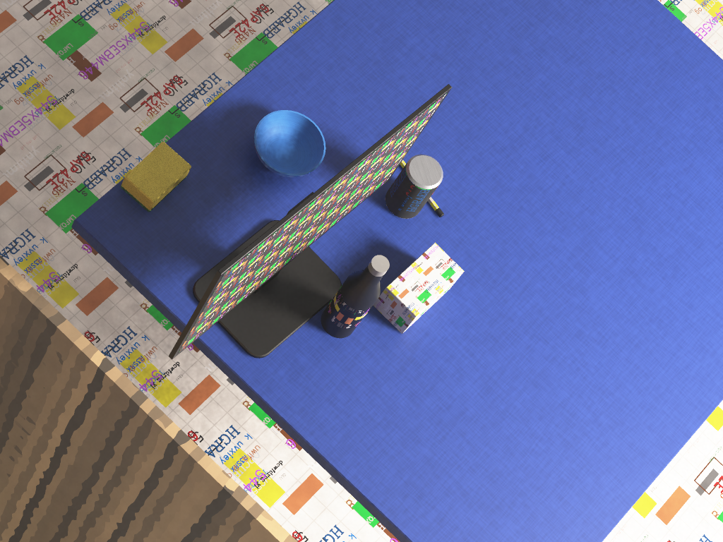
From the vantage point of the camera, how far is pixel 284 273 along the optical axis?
11.525 ft

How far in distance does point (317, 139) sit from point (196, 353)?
955 millimetres

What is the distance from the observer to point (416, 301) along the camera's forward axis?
11.452 ft

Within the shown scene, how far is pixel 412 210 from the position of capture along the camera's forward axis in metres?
3.61

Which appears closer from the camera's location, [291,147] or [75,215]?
[291,147]

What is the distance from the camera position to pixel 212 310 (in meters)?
3.21

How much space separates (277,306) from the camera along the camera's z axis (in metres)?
3.48

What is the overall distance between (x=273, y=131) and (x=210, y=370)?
0.94 meters

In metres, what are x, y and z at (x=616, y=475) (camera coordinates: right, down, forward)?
(0.429, 0.345, 3.553)

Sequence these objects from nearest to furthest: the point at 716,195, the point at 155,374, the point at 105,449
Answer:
the point at 105,449 < the point at 716,195 < the point at 155,374

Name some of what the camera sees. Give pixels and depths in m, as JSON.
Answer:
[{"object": "can", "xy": [414, 186], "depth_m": 3.540}, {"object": "bottle", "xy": [354, 298], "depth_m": 3.379}]

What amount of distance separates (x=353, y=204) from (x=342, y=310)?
177 millimetres

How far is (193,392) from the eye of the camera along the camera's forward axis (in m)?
4.40

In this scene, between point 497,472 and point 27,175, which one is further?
point 27,175

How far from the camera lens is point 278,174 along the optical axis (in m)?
3.57

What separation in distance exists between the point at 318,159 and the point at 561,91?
52.7 cm

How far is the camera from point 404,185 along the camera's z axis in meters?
3.56

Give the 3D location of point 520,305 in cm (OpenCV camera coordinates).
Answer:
(27.5, 5.9, 363.8)
